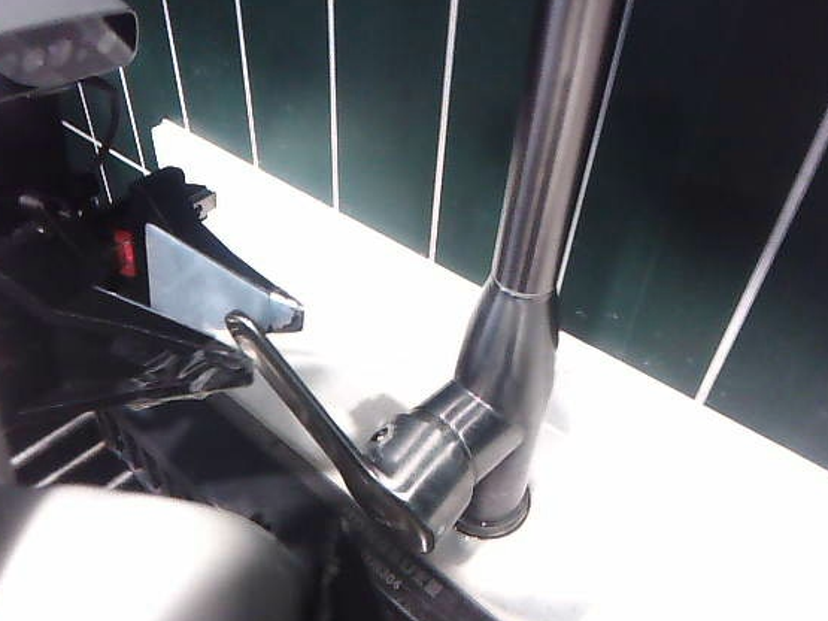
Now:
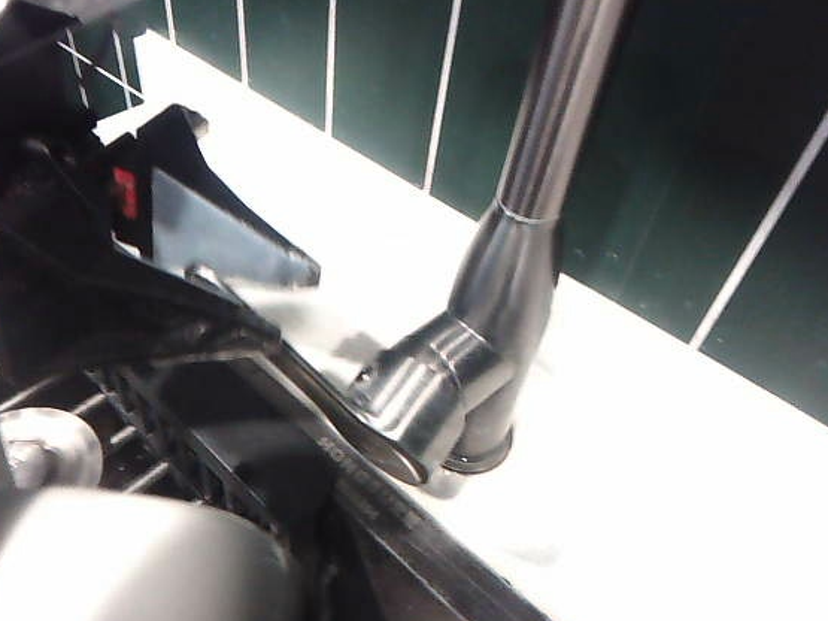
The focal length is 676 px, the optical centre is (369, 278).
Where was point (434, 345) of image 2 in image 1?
[443, 415]
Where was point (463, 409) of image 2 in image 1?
[473, 477]
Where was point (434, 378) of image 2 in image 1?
[446, 444]
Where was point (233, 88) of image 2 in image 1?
[245, 171]
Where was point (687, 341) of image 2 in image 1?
[692, 396]
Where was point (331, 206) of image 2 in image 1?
[343, 277]
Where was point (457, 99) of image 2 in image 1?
[454, 175]
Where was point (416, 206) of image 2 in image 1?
[423, 277]
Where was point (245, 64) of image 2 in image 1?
[255, 148]
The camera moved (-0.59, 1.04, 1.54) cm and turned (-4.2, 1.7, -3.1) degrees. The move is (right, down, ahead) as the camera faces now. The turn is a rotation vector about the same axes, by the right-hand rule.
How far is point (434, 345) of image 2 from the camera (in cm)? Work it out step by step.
Match in image 1: (443, 415)
Lens distortion: small
With the camera's turn undone = (443, 415) rotated by (4.2, -1.7, 3.1) degrees = (416, 367)
Shift in y = 367 - 345 = 22 px
Pixels from centre = 367 - 278 = 89 px
Depth = (focal length × move down - pixels from centre × move ahead) / shift = (676 × 1.04 - 89 × 1.54) / 22 = (703.04 - 137.06) / 22 = 565.98 / 22 = 25.7 cm
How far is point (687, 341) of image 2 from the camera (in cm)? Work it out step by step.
Match in image 1: (692, 396)
Lens distortion: small
With the camera's turn undone = (692, 396) rotated by (4.2, -1.7, 3.1) degrees = (659, 361)
Shift in x = 659 - 687 = -28 px
Pixels from centre = 659 - 369 = 290 px
Depth = (focal length × move right - pixels from centre × move ahead) / shift = (676 × (-0.59) - 290 × 1.54) / (-28) = (-398.84 - 446.6) / (-28) = -845.44 / (-28) = 30.2 cm
